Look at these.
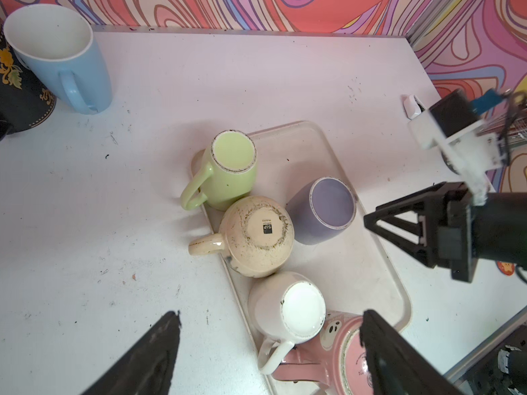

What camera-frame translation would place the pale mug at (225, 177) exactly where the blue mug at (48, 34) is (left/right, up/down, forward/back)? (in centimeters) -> 23.1 centimeters to the left, 17.4 centimeters up, 1.8 centimeters forward
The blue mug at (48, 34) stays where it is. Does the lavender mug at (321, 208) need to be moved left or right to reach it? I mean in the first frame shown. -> left
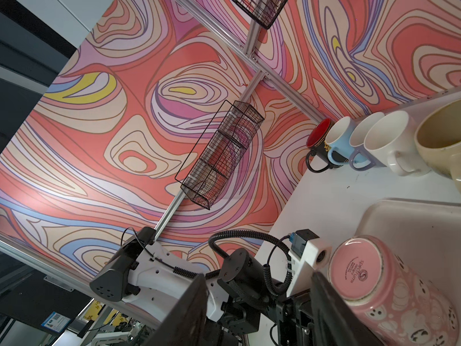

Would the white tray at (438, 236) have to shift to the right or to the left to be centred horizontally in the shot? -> left
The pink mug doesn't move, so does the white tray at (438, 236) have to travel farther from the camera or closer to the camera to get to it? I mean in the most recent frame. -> closer
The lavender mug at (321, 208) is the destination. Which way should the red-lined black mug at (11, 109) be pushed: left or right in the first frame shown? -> right
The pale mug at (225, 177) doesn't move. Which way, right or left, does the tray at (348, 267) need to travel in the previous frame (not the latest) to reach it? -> left
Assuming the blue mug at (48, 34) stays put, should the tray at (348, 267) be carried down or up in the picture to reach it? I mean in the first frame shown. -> up
